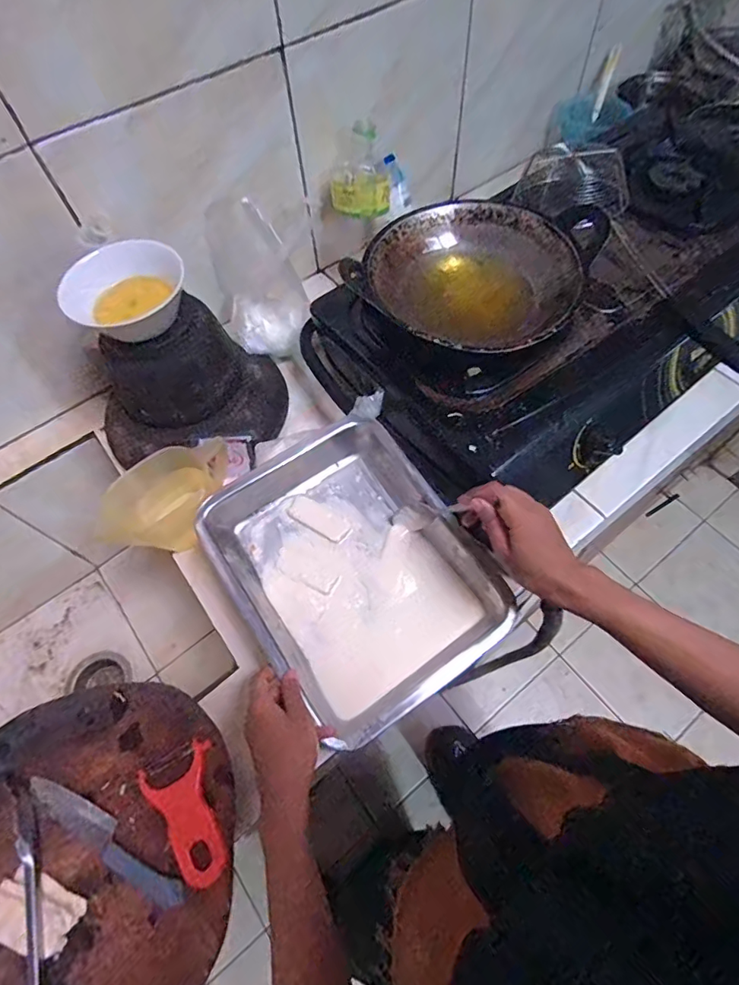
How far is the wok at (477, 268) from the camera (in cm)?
57.0
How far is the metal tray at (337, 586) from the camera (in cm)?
53.6
